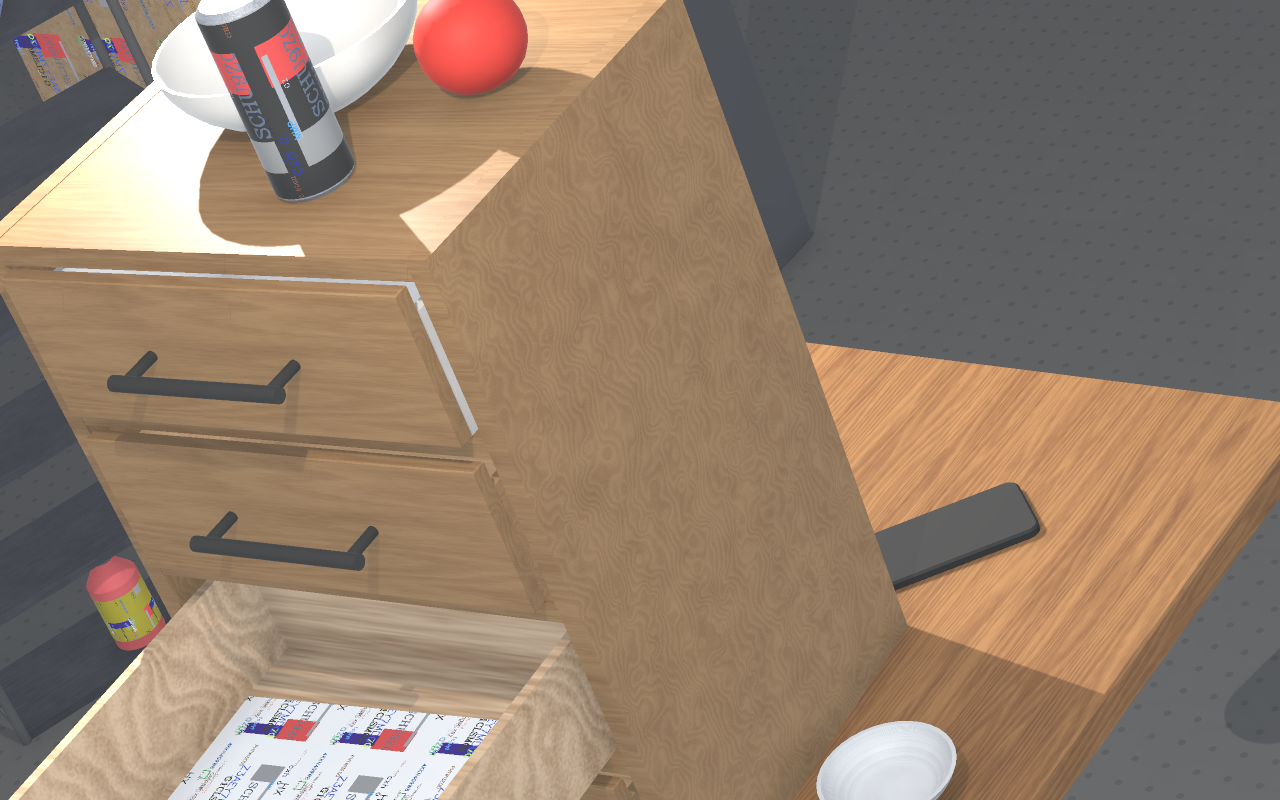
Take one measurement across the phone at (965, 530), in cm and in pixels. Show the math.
Real size ≈ 11.6 cm
Endpoints: (885, 561), (1029, 506)
Size in the image = √((1029 - 885)² + (561 - 506)²) = 154 px
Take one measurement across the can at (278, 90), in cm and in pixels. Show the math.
Real size ≈ 5.2 cm
Endpoints: (237, 109), (316, 74)
Size in the image = √((316 - 237)² + (109 - 74)²) = 86 px
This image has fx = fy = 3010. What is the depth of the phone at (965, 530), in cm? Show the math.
Depth = focal length × real size / size in the image = 3010 × 11.6 / 154 = 226.7 cm
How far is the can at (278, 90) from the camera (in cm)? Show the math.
Depth = focal length × real size / size in the image = 3010 × 5.2 / 86 = 182.0 cm
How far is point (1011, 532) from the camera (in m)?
2.24
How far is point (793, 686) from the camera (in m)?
2.08
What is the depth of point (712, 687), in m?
2.00
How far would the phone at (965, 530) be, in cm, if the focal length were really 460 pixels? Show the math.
Depth = focal length × real size / size in the image = 460 × 11.6 / 154 = 34.6 cm
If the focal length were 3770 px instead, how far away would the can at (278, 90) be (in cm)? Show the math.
Depth = focal length × real size / size in the image = 3770 × 5.2 / 86 = 228.0 cm
